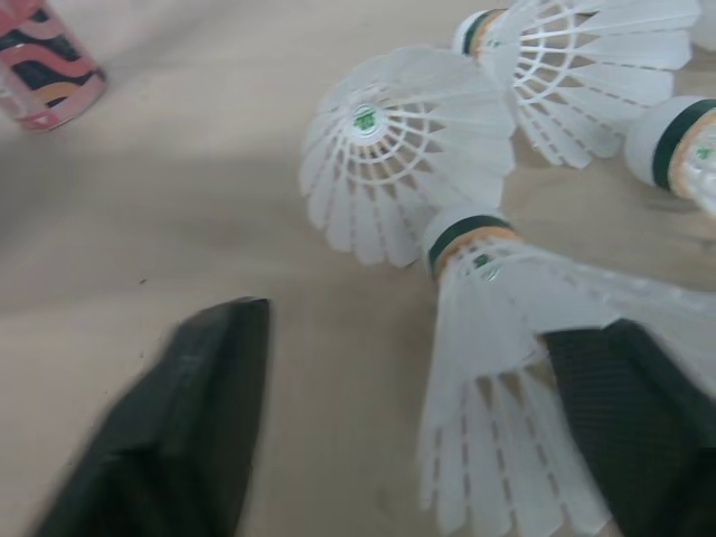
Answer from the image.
> Which one is less deep in the scene, point x=380, y=151 or point x=662, y=250?
point x=662, y=250
> Which one is less deep in the scene, point x=495, y=93 or point x=680, y=289?
point x=680, y=289
> Which one is less deep in the scene, point x=622, y=229 or point x=580, y=102?
point x=622, y=229
> Is distance camera to point x=528, y=366 smaller than 51 mm?
nope
> Tell me the distance between point x=580, y=102 and point x=662, y=250.
65 mm
> Checking: how far is point x=680, y=289 from point x=622, y=229?
23 mm
